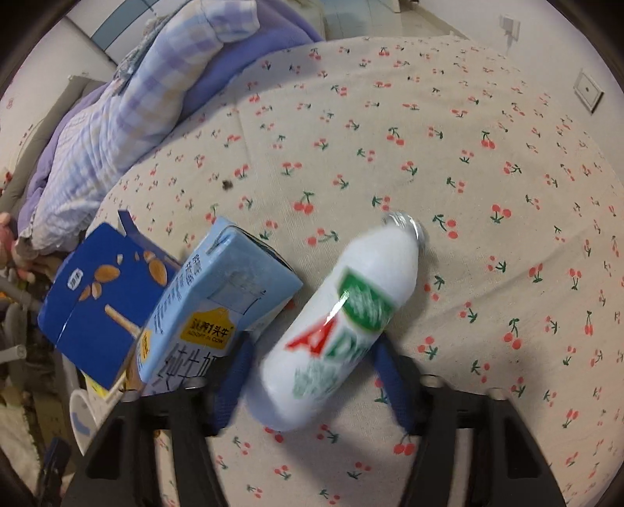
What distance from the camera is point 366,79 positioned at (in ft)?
0.558

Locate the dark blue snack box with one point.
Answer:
[101,296]

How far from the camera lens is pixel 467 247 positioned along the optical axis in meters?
0.118

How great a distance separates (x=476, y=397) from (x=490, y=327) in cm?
5.9

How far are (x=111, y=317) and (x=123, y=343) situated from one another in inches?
0.67

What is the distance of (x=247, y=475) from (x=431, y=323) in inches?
6.09

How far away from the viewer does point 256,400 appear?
0.306 feet

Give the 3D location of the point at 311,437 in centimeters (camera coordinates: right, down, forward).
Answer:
(-0.1, 9.2, 11.4)

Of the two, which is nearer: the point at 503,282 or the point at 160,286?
the point at 503,282

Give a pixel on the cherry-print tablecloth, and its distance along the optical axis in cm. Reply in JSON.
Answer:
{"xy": [488, 176], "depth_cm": 12.3}

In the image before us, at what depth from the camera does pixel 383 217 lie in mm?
137

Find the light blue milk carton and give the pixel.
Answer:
[218, 308]

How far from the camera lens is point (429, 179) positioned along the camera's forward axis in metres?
0.135

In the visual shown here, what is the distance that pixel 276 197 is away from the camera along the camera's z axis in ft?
0.520

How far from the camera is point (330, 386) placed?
92mm

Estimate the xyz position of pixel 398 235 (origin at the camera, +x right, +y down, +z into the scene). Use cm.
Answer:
(3.6, -1.7, 9.8)

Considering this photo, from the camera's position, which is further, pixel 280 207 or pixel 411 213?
pixel 280 207

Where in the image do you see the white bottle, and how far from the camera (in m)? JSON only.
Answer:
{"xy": [343, 320], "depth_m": 0.090}

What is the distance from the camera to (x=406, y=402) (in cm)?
7.0

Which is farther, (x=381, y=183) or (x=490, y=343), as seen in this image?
(x=381, y=183)

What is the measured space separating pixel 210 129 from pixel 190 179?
0.214ft
